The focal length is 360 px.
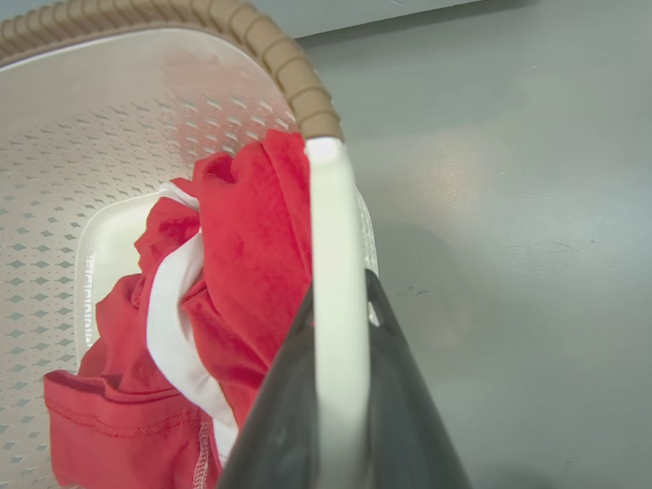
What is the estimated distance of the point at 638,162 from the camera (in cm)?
16.9

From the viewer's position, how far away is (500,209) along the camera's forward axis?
0.19 metres

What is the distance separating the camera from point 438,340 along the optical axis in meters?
0.20

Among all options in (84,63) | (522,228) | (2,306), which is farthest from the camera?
(2,306)

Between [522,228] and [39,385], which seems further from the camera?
[39,385]

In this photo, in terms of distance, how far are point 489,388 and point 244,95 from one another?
189 millimetres

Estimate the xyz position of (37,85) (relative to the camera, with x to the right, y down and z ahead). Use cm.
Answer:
(-12.1, -6.7, 15.8)

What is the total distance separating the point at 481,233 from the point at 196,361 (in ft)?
0.52

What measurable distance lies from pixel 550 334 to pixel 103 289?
0.940 ft

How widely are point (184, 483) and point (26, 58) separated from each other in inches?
8.21

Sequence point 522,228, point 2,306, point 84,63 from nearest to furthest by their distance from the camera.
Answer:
point 84,63, point 522,228, point 2,306

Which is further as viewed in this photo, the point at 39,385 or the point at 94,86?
the point at 39,385

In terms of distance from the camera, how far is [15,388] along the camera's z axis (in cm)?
24.4

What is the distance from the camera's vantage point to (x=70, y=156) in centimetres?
21.9

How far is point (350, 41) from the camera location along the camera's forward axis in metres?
0.23

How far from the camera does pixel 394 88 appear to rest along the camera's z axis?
219mm

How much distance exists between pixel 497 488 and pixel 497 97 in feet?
0.71

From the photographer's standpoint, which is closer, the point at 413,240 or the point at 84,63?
the point at 84,63

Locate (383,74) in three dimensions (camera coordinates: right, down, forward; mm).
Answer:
(36, -106, 222)

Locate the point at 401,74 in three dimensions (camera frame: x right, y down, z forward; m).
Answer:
(0.046, -0.104, 0.218)

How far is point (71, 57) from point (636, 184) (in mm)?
257

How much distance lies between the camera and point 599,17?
178 mm

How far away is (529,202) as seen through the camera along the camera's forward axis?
0.19m
